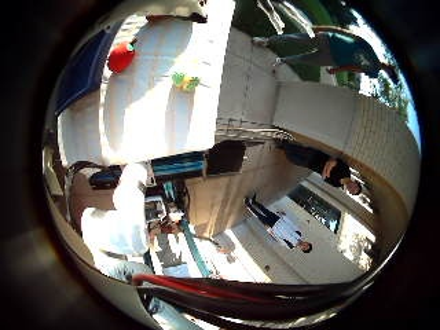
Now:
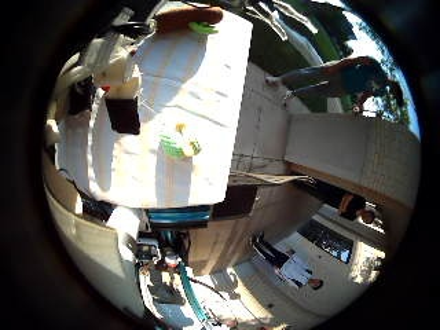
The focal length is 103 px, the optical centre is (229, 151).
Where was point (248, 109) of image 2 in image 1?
[236, 75]
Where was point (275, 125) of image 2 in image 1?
[264, 91]
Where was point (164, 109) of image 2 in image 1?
[164, 78]
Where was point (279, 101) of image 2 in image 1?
[268, 67]
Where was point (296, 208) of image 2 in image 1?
[285, 172]
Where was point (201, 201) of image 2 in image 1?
[195, 146]
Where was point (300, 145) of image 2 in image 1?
[288, 110]
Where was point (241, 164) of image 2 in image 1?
[231, 128]
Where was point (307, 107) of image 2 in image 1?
[298, 76]
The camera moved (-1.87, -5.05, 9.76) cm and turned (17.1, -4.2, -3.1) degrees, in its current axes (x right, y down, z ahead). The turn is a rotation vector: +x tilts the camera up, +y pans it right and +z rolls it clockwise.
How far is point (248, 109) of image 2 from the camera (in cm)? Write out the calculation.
In image 1: (236, 75)
Lens distortion: too large to triangulate
Depth by eye ≈ 112.3 cm
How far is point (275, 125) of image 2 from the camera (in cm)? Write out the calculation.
In image 1: (264, 91)
Lens distortion: too large to triangulate
Depth by eye ≈ 136.4 cm
